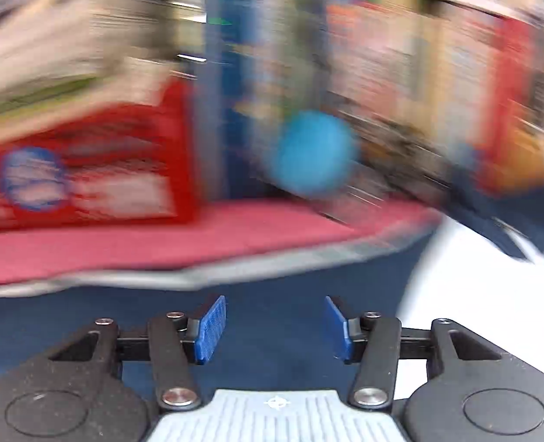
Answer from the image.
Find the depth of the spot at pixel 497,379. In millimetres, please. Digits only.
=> 55
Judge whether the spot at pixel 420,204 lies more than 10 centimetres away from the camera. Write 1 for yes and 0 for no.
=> 1
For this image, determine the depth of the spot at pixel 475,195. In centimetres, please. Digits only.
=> 27.2
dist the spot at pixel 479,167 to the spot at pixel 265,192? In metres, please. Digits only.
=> 0.278
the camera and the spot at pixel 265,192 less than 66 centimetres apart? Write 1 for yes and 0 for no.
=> 1
